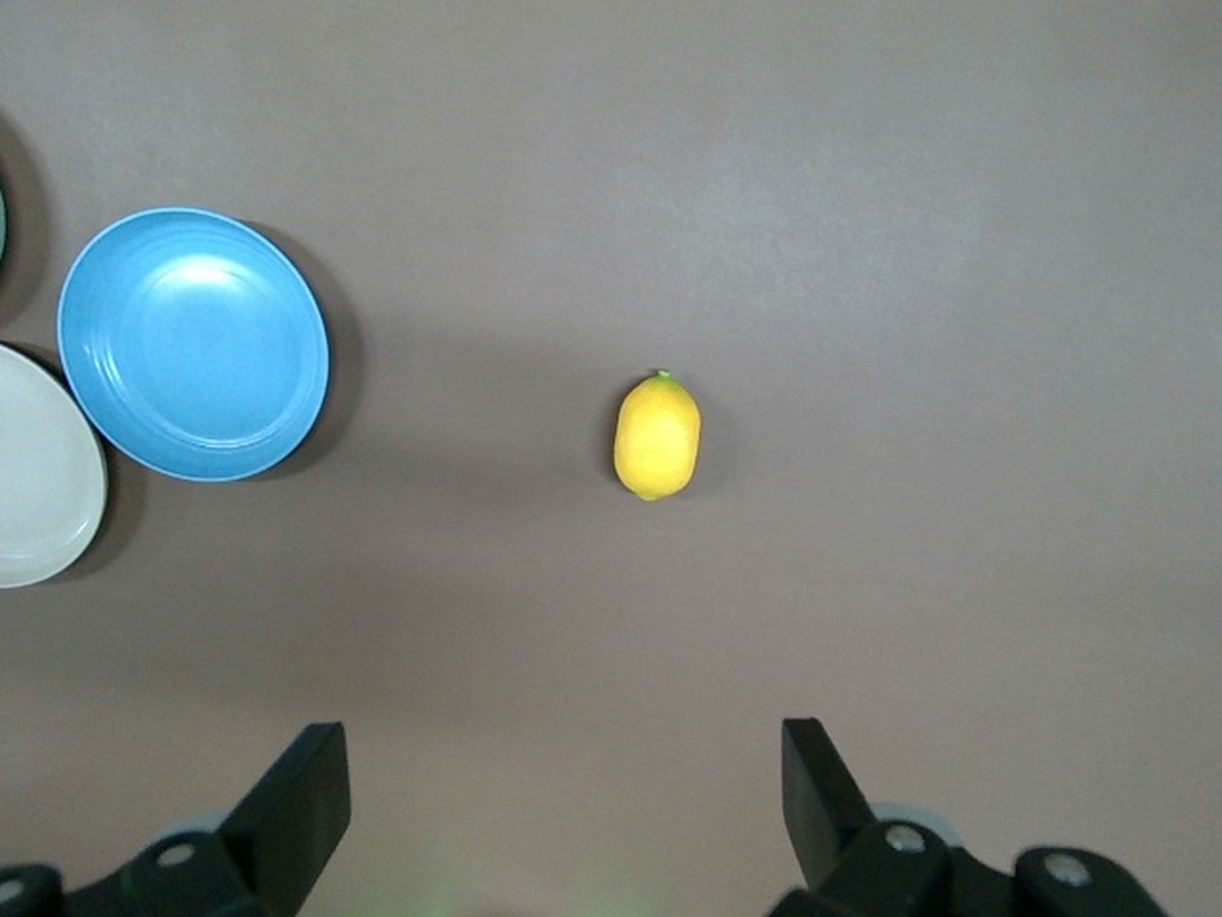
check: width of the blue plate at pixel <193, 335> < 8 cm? No.
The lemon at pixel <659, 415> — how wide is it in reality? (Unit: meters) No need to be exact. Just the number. 0.06
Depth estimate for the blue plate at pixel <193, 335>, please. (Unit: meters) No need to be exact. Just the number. 0.55
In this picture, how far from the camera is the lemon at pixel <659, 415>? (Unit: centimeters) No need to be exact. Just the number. 51
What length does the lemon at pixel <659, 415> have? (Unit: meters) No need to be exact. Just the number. 0.09
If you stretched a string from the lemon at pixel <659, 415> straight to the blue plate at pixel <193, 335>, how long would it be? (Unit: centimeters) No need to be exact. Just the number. 36
